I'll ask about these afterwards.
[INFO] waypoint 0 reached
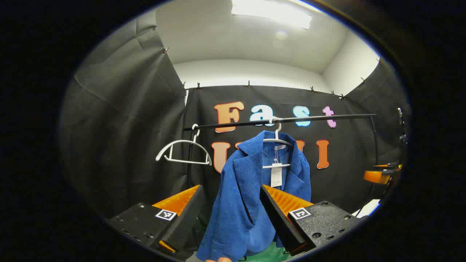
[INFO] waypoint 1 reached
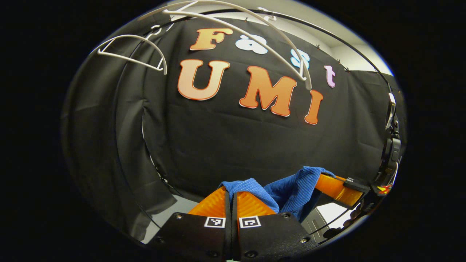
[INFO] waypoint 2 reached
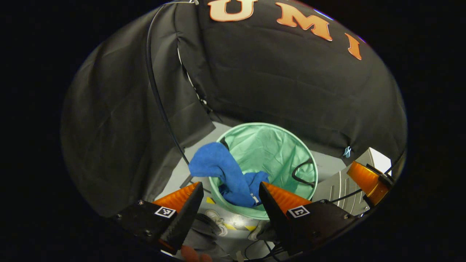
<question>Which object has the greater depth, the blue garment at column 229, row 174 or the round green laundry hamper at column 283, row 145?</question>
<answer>The round green laundry hamper.</answer>
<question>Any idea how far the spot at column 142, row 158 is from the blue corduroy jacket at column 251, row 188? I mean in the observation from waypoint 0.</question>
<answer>0.581 metres.</answer>
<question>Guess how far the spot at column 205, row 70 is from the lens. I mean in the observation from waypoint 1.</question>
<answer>0.605 metres.</answer>
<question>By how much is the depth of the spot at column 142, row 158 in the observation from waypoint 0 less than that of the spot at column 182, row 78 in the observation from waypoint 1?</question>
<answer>0.132 metres.</answer>
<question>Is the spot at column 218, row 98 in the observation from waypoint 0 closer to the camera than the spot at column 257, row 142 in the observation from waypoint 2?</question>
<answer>Nope.</answer>
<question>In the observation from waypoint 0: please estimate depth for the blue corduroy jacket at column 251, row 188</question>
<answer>0.235 metres.</answer>
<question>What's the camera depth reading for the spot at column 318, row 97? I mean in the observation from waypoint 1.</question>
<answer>0.638 metres.</answer>
